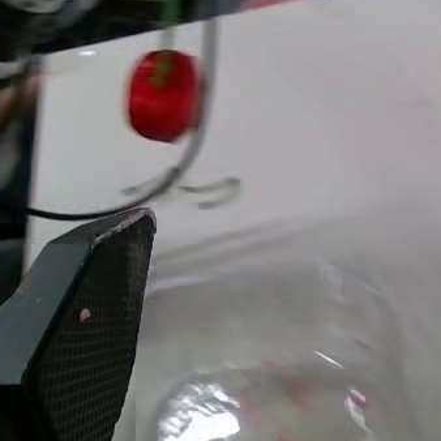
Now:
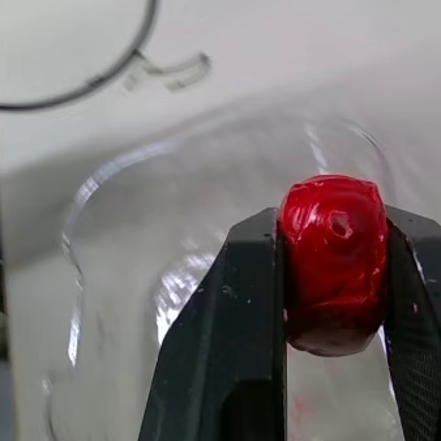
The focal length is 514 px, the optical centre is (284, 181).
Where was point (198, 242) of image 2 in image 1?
[209, 366]
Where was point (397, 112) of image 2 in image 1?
[410, 258]
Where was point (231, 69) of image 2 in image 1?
[258, 196]
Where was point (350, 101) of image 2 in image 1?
[366, 241]
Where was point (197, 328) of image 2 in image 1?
on the gripper
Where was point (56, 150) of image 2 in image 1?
hidden
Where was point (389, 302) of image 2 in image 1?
on the gripper
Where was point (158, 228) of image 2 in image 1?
[171, 349]
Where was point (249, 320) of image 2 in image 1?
on the gripper
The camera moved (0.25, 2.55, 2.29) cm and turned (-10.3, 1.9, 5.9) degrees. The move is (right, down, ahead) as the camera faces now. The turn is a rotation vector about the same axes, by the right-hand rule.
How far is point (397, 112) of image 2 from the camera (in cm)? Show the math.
In image 1: (410, 258)
Lens distortion: small
Without the rotation = (410, 258) rotated by (10.3, -1.9, -5.9) degrees = (393, 153)
Disparity in y = 153 - 112 = 41 px
Pixels from centre = 153 - 181 = -28 px
Depth = (focal length * move down - pixels from centre * move ahead) / disparity = (514 * 2.55 - (-28) * 2.29) / 41 = (1310.7 - (-64.12)) / 41 = 1374.82 / 41 = 33.5 cm
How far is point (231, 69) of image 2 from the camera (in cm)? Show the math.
In image 1: (258, 196)
Lens distortion: small
Without the rotation = (258, 196) rotated by (10.3, -1.9, -5.9) degrees = (237, 107)
Disparity in y = 107 - 69 = 38 px
Pixels from centre = 107 - 181 = -74 px
Depth = (focal length * move down - pixels from centre * move ahead) / disparity = (514 * 2.55 - (-74) * 2.29) / 38 = (1310.7 - (-169.46)) / 38 = 1480.16 / 38 = 39.0 cm
